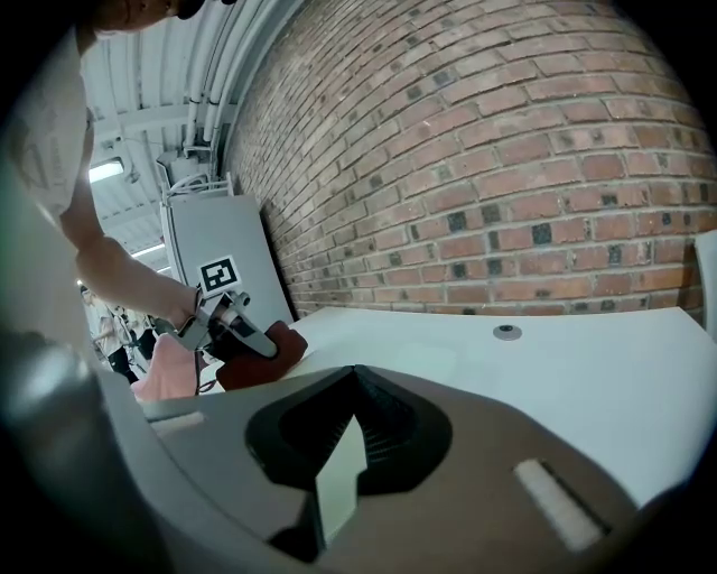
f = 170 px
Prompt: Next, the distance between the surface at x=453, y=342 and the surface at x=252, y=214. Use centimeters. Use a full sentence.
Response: The real-world distance between the surface at x=453, y=342 and the surface at x=252, y=214 is approximately 116.4 centimeters.

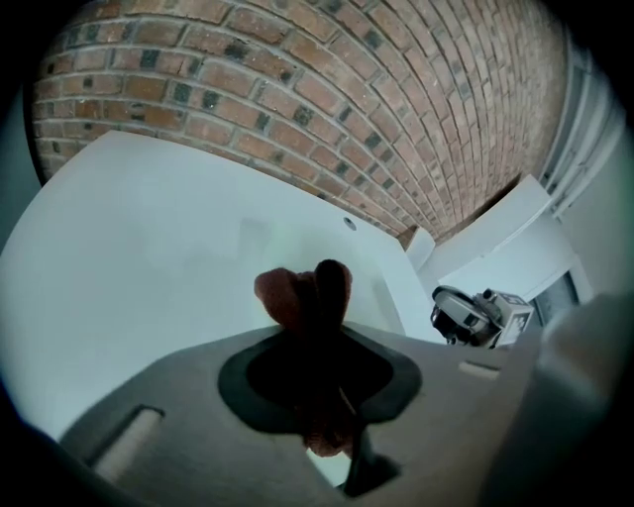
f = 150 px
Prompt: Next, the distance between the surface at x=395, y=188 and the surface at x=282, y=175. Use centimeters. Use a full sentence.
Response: The real-world distance between the surface at x=395, y=188 and the surface at x=282, y=175 is approximately 42.4 centimeters.

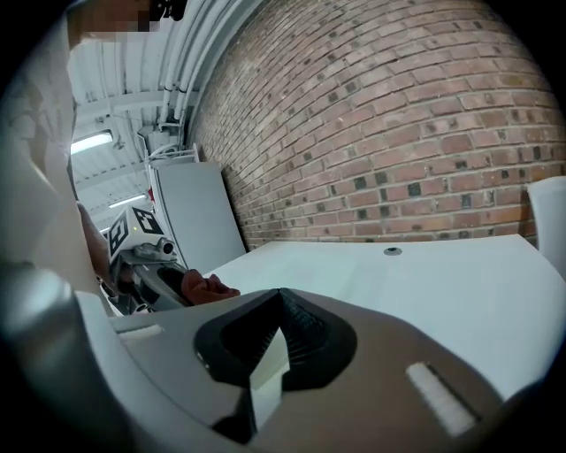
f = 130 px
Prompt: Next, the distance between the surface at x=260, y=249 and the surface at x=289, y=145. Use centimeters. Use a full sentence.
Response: The real-world distance between the surface at x=260, y=249 and the surface at x=289, y=145 is approximately 62.1 centimeters.

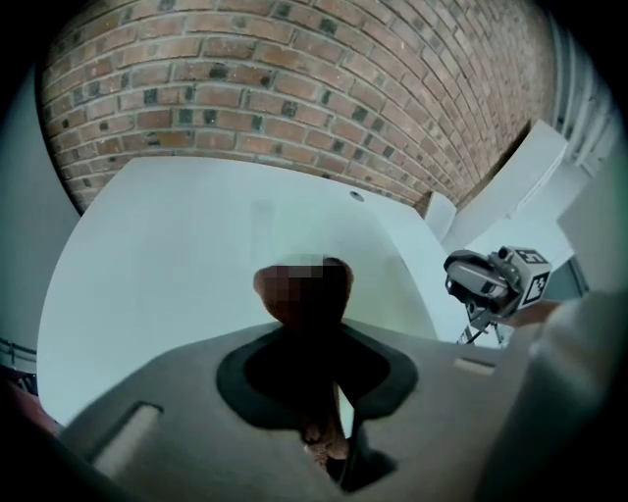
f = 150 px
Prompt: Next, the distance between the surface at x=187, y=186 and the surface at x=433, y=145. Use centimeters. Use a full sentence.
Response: The real-world distance between the surface at x=187, y=186 and the surface at x=433, y=145 is approximately 85.2 centimeters.

